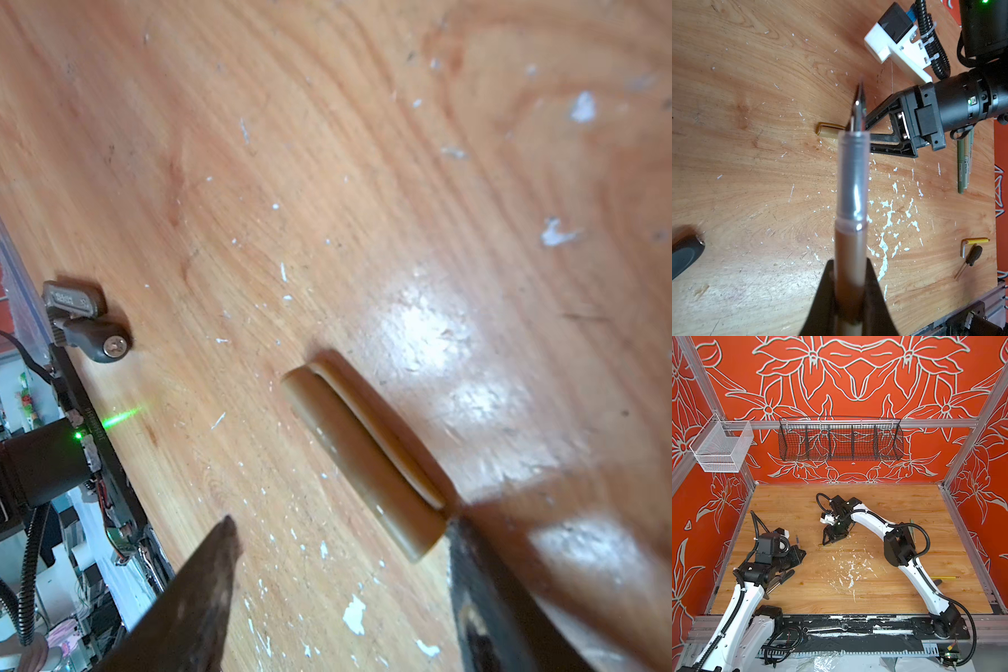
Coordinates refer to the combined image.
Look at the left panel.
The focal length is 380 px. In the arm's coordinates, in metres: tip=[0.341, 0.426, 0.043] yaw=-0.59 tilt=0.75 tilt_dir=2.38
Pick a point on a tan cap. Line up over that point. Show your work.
Tan cap: pixel (358, 455)
Spot straight below the gripper: (365, 514)
Gap right in the picture ≈ -0.004 m
Gap up in the picture ≈ 0.014 m
Picture right, in the arm's axes = (cos(yaw), sin(yaw)) = (cos(-0.59), sin(-0.59)) = (0.831, -0.556)
Picture up, in the arm's axes = (-sin(yaw), cos(yaw)) = (0.556, 0.831)
Move = gap right × picture right + gap up × picture up = -0.004 × (0.831, -0.556) + 0.014 × (0.556, 0.831) = (0.004, 0.014) m
Goal = tip + move = (0.341, 0.426) + (0.004, 0.014) = (0.345, 0.440) m
Length of the move = √(0.004² + 0.014²) = 0.015 m
Lined up before moving (within 0.02 m)? 0.015 < 0.02, so yes
